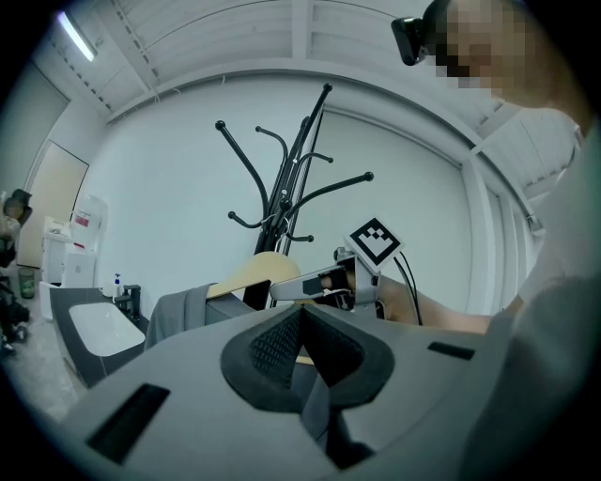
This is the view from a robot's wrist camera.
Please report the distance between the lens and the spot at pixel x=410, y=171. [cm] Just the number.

88.0

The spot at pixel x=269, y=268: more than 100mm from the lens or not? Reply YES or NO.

YES

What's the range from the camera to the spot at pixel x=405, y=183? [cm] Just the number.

85.8

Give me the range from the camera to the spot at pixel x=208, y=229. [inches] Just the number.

23.5

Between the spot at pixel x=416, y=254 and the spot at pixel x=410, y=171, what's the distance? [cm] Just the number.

64.3

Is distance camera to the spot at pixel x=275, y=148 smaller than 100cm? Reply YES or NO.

YES

